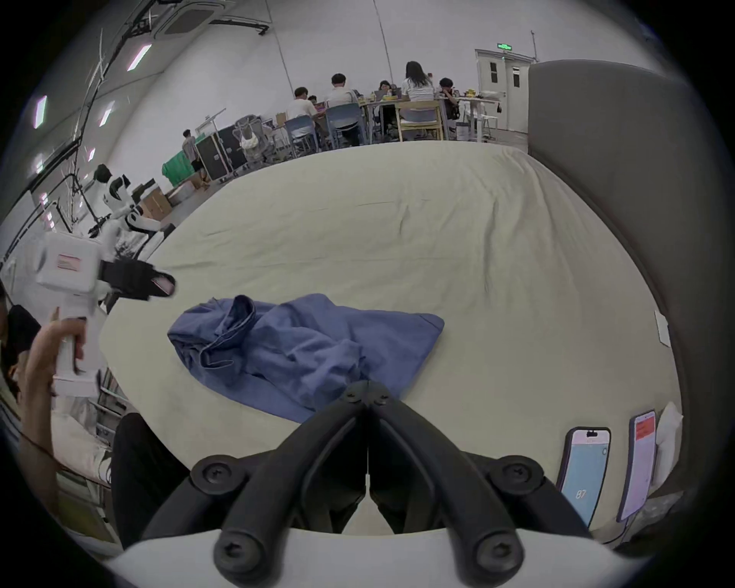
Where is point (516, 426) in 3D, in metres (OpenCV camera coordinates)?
(0.168, 0.148, 0.178)

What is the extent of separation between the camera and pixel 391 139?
10.844 feet

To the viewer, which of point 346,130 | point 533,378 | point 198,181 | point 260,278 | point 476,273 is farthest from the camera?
point 198,181

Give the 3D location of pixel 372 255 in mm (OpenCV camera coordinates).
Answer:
(10, -73, 402)

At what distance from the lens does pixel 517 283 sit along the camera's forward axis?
302 millimetres

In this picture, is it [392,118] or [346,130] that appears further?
[392,118]

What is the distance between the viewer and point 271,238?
52.5 cm

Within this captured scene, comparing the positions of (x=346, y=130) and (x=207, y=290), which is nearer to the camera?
(x=207, y=290)

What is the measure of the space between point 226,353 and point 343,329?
177 mm

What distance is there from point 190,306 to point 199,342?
0.736ft

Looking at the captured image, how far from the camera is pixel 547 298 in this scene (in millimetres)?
272

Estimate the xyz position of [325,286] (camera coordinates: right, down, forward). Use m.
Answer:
(-0.071, -0.013, 0.370)

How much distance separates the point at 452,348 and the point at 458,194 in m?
0.44

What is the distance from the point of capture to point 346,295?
0.35 m

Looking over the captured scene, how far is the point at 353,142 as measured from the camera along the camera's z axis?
10.140 ft

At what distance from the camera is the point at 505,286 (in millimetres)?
302

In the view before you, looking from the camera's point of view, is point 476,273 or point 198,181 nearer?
point 476,273

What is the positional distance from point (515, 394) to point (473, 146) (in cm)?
114.8

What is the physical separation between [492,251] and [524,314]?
143 millimetres

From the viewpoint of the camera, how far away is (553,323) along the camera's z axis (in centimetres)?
24.3

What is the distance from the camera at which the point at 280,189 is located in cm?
80.4

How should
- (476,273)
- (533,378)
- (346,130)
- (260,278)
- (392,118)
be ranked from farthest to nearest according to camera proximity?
(392,118) > (346,130) > (260,278) > (476,273) > (533,378)

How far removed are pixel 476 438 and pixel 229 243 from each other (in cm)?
73.4
